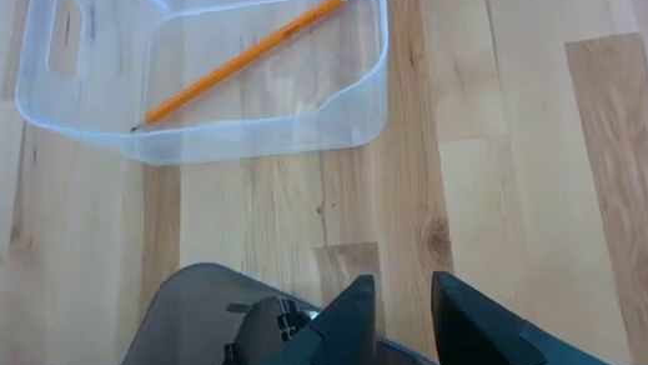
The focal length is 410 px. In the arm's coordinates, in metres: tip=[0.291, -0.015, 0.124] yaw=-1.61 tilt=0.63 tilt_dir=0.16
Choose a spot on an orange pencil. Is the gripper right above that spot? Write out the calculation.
Orange pencil: at (237, 60)
Where the gripper would land: (414, 314)
Gap right in the image ~ -0.117 m
Gap up in the image ~ 0.174 m
Image right, in the arm's axes = (cos(yaw), sin(yaw)) = (cos(-1.61), sin(-1.61)) = (-0.039, -0.999)
Image up, in the arm's axes = (-sin(yaw), cos(yaw)) = (0.999, -0.039)
Move = gap right * image right + gap up * image up = -0.117 * (-0.039, -0.999) + 0.174 * (0.999, -0.039) = (0.178, 0.110) m
Goal = tip + move = (0.291, -0.015) + (0.178, 0.110) = (0.469, 0.095) m
Length of the move = sqrt(0.178**2 + 0.110**2) = 0.209 m
Lined up (within 0.02 m)? 0.209 >= 0.02, so no
